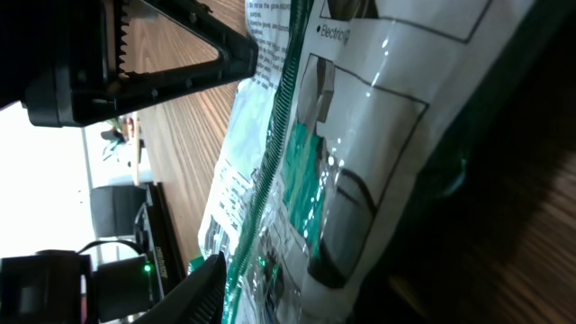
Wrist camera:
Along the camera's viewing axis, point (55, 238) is 2.33m out.
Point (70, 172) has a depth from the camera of 2.33m.
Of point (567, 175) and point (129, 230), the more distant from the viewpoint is point (129, 230).
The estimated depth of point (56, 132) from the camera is 2.21m.
